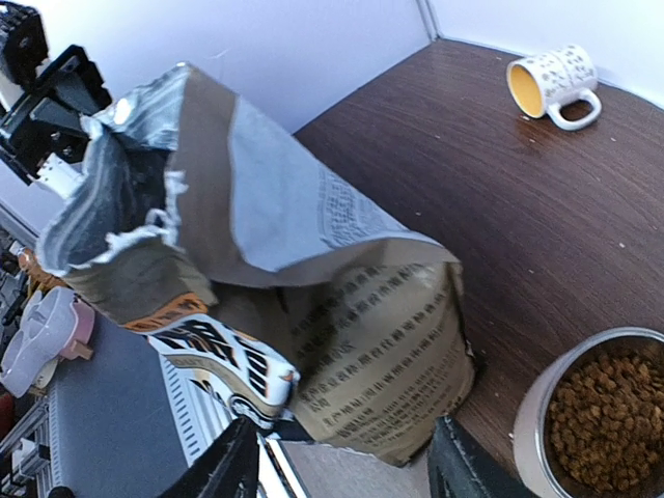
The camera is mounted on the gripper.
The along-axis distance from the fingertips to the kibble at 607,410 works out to 2.1 in.
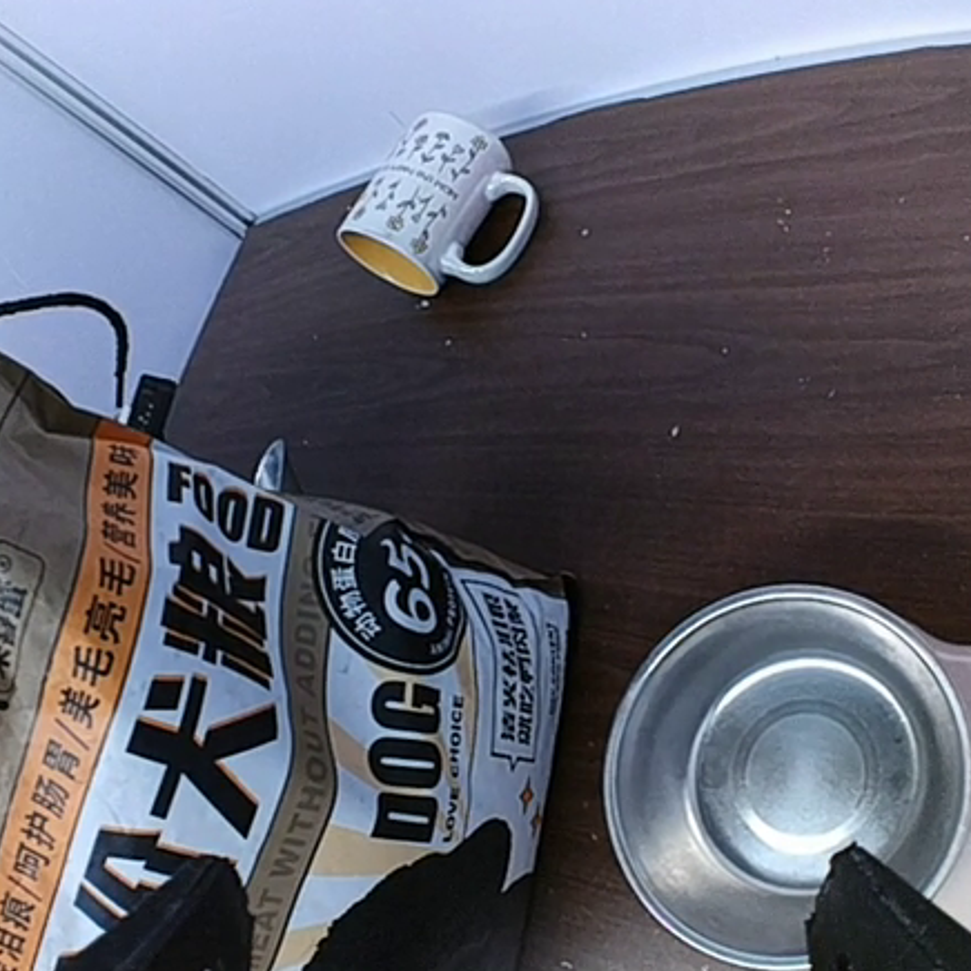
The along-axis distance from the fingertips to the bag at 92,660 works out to 2.8 in.
